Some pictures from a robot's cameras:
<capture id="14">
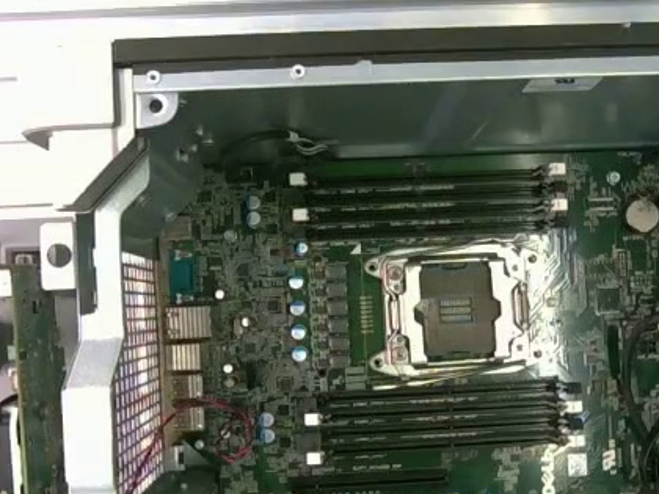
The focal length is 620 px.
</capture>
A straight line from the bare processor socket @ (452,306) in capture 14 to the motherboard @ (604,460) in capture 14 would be 129 millimeters long.
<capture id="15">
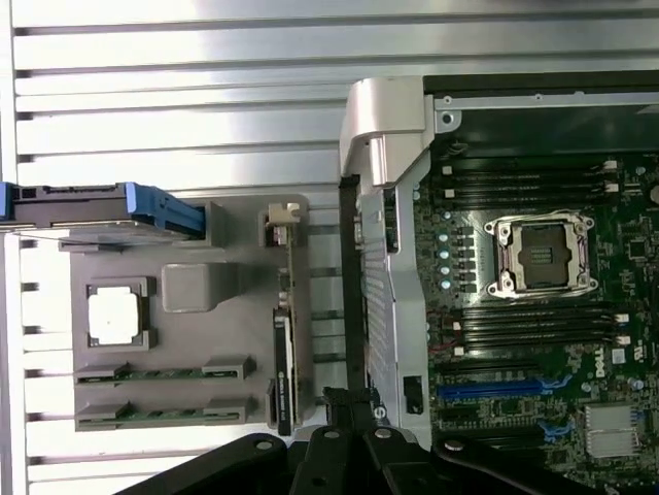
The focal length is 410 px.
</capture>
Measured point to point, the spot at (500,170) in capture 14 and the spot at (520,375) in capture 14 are 121 millimeters apart.
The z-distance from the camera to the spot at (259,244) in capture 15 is 336 millimeters.
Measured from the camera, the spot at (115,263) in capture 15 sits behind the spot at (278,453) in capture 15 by 268 millimeters.
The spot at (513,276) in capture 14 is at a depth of 357 millimeters.
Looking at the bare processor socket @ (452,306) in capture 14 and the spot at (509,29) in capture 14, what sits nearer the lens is the spot at (509,29) in capture 14.
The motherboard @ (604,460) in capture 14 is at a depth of 350 millimeters.
